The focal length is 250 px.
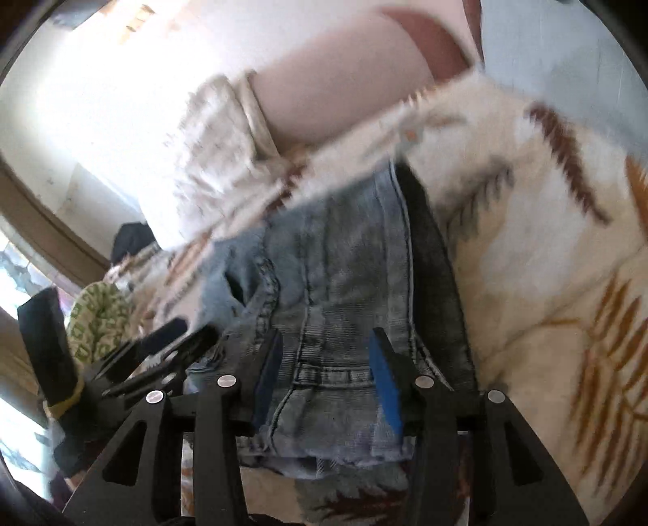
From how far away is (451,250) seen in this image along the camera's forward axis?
174mm

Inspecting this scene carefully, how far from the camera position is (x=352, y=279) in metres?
0.147

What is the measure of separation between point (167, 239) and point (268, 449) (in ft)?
1.816

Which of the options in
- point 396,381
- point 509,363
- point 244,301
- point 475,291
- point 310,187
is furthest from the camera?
point 310,187

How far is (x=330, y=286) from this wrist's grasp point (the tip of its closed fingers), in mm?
34

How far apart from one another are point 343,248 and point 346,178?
7.63 inches

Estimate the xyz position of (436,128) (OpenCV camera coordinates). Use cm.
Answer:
(15.5, -19.1, 27.0)

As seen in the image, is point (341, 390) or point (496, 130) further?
point (496, 130)

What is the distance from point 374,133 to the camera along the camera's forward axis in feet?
1.157

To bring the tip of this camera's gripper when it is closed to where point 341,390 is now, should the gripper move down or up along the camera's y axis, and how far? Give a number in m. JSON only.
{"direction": "down", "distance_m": 0.023}

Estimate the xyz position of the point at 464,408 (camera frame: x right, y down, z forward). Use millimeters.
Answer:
(47, 45, 62)

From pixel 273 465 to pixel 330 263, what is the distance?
5.17 inches

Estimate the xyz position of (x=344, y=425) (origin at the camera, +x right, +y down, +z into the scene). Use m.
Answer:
(0.010, 0.071, 0.098)

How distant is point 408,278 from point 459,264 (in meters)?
0.059

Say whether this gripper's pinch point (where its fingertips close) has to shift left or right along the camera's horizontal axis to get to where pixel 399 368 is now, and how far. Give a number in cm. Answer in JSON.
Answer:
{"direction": "right", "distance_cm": 2.8}

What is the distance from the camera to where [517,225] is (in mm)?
148

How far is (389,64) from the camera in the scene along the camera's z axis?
1.106 ft

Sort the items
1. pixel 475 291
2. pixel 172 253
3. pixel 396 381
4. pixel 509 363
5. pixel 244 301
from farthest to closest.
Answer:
pixel 172 253 → pixel 244 301 → pixel 475 291 → pixel 509 363 → pixel 396 381

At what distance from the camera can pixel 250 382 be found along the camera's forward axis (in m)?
0.078

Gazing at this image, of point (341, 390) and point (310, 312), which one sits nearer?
point (341, 390)

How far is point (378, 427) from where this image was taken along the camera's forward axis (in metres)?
0.090

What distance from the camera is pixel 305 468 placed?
102mm

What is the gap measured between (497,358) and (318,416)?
10.8 cm

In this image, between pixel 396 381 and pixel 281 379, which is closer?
pixel 396 381

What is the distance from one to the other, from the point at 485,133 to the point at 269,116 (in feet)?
1.281

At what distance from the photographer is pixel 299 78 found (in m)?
0.380

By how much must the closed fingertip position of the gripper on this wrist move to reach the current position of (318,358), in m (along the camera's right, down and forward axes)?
(-0.003, 0.013, 0.003)
